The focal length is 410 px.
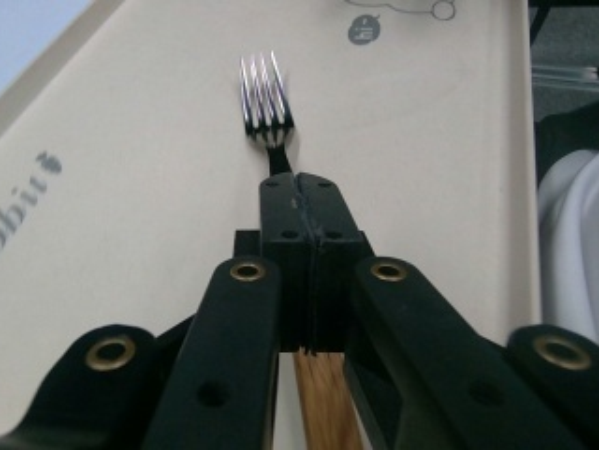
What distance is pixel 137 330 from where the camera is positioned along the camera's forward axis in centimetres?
6.4

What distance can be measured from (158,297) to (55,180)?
8.9cm

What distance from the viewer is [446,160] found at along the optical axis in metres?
0.183

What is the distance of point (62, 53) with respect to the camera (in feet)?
0.782

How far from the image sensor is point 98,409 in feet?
0.164

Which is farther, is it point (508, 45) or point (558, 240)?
point (508, 45)

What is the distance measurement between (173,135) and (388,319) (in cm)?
16.7

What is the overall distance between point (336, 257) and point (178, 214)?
0.106 meters

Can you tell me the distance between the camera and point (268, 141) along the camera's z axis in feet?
0.634

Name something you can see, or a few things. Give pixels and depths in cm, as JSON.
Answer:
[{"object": "tines", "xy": [264, 92], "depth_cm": 21.3}, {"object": "wooden handle", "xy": [326, 402], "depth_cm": 10.5}]

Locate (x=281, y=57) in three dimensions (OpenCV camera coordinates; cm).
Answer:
(-1.1, -9.7, 23.3)

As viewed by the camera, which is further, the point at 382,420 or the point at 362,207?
the point at 362,207

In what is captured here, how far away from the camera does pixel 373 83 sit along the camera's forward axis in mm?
215

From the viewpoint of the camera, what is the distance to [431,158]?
18.4cm

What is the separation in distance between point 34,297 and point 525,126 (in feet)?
0.723

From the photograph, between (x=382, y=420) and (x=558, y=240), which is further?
(x=558, y=240)

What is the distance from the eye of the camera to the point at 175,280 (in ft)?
0.508

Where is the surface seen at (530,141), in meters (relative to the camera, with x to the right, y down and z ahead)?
(0.099, -0.036, 0.182)
